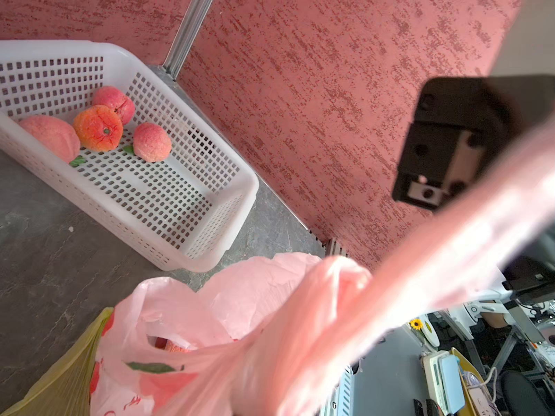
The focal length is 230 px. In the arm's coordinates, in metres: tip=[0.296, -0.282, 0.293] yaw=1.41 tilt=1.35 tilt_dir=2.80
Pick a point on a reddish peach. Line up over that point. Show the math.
Reddish peach: at (53, 132)
Where the gripper would land: (274, 338)
Gap right in the image: about -0.195 m
Gap up in the image: about 0.243 m
Image right, in the arm's axes = (cos(yaw), sin(yaw)) = (cos(1.41), sin(1.41)) = (0.160, 0.987)
Image up, in the arm's axes = (-sin(yaw), cos(yaw)) = (-0.987, 0.160)
Move = gap right * image right + gap up * image up = -0.195 * (0.160, 0.987) + 0.243 * (-0.987, 0.160) = (-0.271, -0.154) m
Target = tip + move = (0.296, -0.282) + (-0.271, -0.154) = (0.025, -0.436) m
Distance to move = sqrt((-0.271)^2 + (-0.154)^2) = 0.312 m
Lined up before moving (within 0.02 m)? 0.312 >= 0.02, so no
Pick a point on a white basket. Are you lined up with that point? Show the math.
White basket: at (176, 205)
Where the gripper would land: (274, 338)
Gap right in the image: about -0.017 m
Gap up in the image: about 0.289 m
Image right, in the arm's axes = (cos(yaw), sin(yaw)) = (cos(1.41), sin(1.41)) = (0.160, 0.987)
Image up, in the arm's axes = (-sin(yaw), cos(yaw)) = (-0.987, 0.160)
Move = gap right * image right + gap up * image up = -0.017 * (0.160, 0.987) + 0.289 * (-0.987, 0.160) = (-0.288, 0.029) m
Target = tip + move = (0.296, -0.282) + (-0.288, 0.029) = (0.008, -0.253) m
Distance to move = sqrt((-0.288)^2 + 0.029^2) = 0.289 m
Lined up (within 0.02 m)? 0.289 >= 0.02, so no
